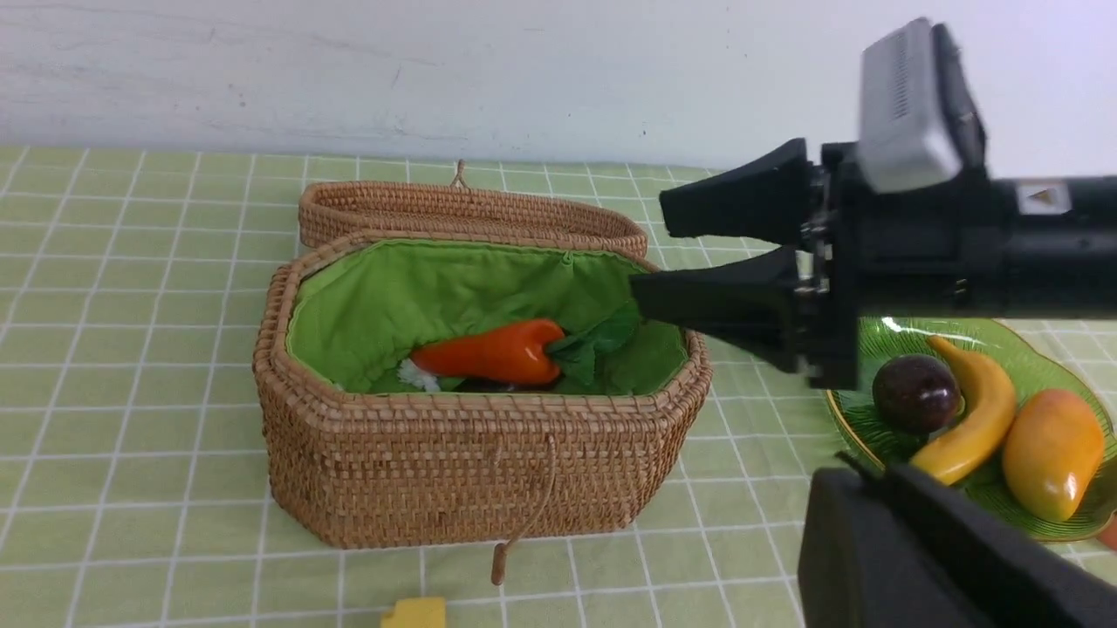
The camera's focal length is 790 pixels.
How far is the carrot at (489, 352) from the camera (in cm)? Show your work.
Real size ≈ 9.5 cm
Opposite edges: (412, 352), (546, 352)
Size in the image = 546 − 412 = 134 px
Distance = focal length × real size / size in the image = 790 × 9.5 / 134 = 56.0 cm
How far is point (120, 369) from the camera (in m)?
0.545
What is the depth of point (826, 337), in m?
0.319
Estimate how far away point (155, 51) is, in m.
0.678
